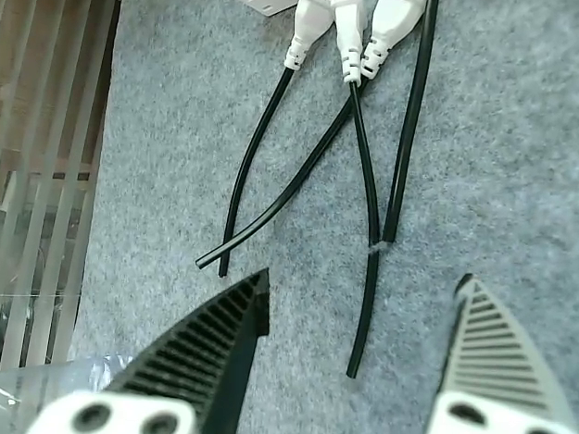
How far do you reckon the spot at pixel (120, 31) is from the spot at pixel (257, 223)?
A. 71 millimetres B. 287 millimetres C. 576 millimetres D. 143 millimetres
B
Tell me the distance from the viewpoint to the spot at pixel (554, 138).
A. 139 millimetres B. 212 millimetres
A
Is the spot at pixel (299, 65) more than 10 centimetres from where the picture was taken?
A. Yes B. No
A
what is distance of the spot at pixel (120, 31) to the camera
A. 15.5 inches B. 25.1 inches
A
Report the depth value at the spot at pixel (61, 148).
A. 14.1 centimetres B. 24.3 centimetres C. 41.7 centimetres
C
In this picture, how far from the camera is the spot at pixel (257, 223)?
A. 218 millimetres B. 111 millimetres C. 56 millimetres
A
